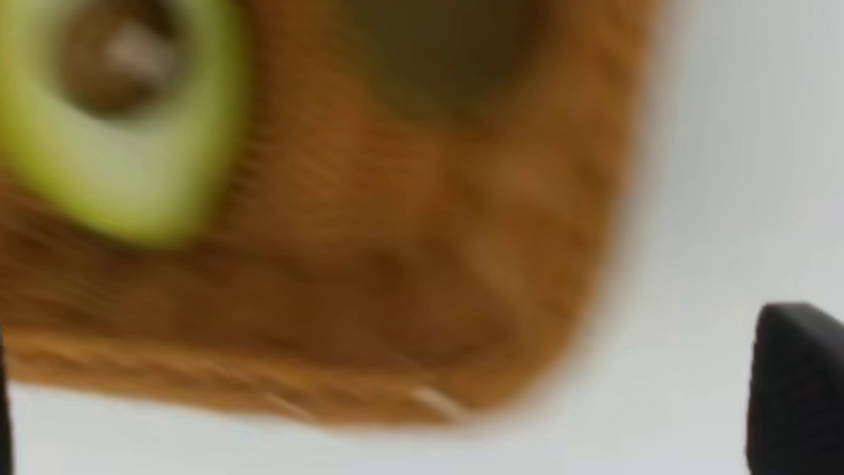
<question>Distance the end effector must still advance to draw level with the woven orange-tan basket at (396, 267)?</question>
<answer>Approximately 14.7 centimeters.</answer>
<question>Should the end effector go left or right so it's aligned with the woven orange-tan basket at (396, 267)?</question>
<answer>Confirmed: right.</answer>
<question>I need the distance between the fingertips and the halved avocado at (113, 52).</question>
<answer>The halved avocado at (113, 52) is 16.4 centimeters away.</answer>
